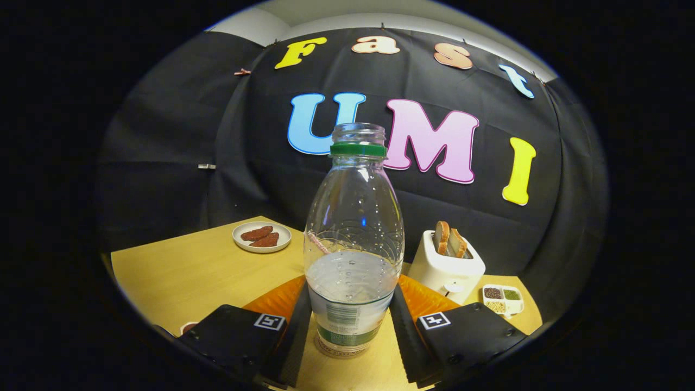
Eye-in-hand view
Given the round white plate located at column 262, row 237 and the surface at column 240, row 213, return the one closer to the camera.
round white plate located at column 262, row 237
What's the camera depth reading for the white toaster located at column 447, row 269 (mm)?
227
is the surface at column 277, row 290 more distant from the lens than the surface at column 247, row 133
No
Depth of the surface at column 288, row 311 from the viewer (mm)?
81
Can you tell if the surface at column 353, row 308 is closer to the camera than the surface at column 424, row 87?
Yes
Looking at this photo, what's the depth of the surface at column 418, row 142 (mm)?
516
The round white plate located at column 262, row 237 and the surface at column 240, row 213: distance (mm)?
477
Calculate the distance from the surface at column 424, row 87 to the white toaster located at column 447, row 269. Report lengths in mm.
662
